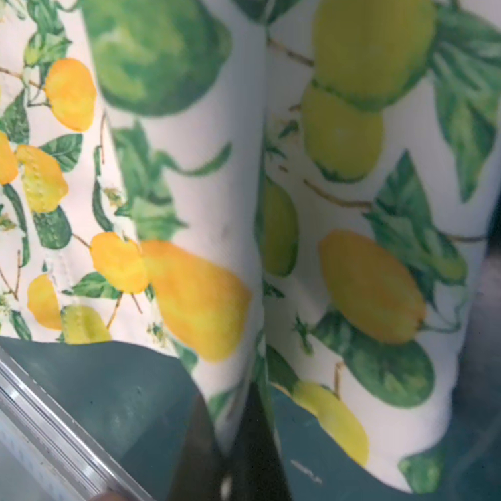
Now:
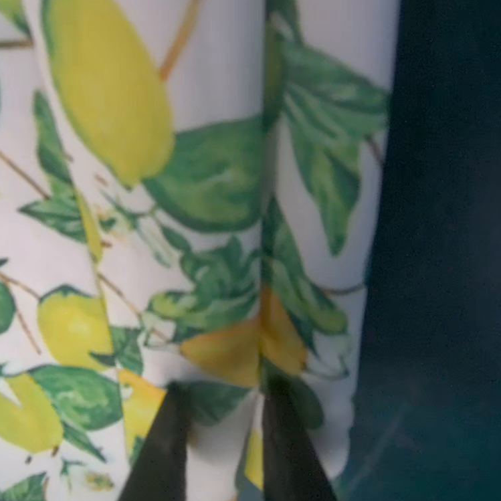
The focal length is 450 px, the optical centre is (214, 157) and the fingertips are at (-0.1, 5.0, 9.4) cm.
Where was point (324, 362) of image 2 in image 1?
[440, 313]
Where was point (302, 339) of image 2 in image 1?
[421, 292]
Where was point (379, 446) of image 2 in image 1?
[496, 423]
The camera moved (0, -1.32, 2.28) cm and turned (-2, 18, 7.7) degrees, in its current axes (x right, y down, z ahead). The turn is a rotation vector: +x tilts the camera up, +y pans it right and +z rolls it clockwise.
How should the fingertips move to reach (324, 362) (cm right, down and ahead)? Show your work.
In image 1: (440, 313)
Lens distortion: small
Without the rotation = (440, 313) rotated by (2, -18, -7.7) degrees = (297, 262)
Shift in y = 262 - 362 = -100 px
Pixels from centre = 262 - 157 = 105 px
Depth = (focal length * move down - pixels from centre * move ahead) / shift = (450 * (-1.32) - 105 * 2.28) / (-100) = (-594 - 239.4) / (-100) = -833.4 / (-100) = 8.3 cm
Right of the camera ~ 2.0 cm
Down from the camera ~ 3.6 cm
From the fingertips = (right, down, depth) - fingertips = (2.0, 3.6, 8.3) - (-0.1, 5.0, 9.4) = (2.1, -1.4, -1.1) cm
Would the fingertips close on that exact spot? no
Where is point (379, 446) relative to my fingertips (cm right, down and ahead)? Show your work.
In image 1: (496, 423)
Lens distortion: small
Without the rotation = (496, 423) rotated by (2, -18, -7.7) degrees = (350, 343)
Shift in y = 343 - 446 = -103 px
Pixels from centre = 343 - 157 = 186 px
Depth = (focal length * move down - pixels from centre * move ahead) / shift = (450 * (-1.32) - 186 * 2.28) / (-103) = (-594 - 424.08) / (-103) = -1018.08 / (-103) = 9.9 cm
Right of the camera ~ 3.6 cm
Down from the camera ~ 6.0 cm
From the fingertips = (right, down, depth) - fingertips = (3.6, 6.0, 9.9) - (-0.1, 5.0, 9.4) = (3.7, 1.0, 0.5) cm
Would the fingertips close on that exact spot? maybe
